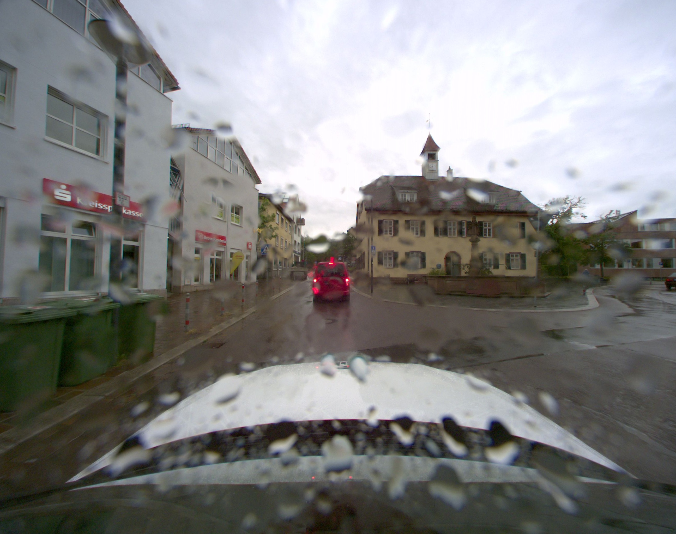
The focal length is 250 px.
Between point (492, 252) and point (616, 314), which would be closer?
point (616, 314)

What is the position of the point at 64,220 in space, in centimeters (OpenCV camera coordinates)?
(-868, -137, 790)

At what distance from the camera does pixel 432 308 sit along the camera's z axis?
9431 mm

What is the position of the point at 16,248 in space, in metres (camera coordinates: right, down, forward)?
(-8.74, -0.44, 6.78)

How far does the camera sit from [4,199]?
21.8 feet

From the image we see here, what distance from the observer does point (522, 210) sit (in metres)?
24.4

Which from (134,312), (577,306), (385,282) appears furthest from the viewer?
(385,282)

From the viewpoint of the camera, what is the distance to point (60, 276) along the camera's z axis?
7943mm

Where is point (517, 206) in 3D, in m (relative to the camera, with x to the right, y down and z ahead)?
(17.35, -5.79, 25.11)

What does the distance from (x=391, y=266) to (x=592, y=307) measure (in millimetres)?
15783

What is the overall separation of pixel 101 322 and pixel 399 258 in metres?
22.9

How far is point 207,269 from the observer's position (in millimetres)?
16649

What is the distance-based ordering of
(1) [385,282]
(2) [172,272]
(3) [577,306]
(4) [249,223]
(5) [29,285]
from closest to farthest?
(5) [29,285]
(3) [577,306]
(2) [172,272]
(4) [249,223]
(1) [385,282]

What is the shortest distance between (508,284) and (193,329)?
14.2m

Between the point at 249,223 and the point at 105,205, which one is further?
the point at 249,223

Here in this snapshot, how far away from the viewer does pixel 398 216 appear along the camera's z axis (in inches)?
974

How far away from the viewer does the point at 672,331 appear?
237 inches

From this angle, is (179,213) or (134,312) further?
(179,213)

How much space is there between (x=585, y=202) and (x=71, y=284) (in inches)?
1734

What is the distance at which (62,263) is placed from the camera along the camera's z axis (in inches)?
319

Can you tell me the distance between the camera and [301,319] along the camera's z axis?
771 centimetres

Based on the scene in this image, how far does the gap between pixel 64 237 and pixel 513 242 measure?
100 feet

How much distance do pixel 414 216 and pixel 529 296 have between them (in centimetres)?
1405
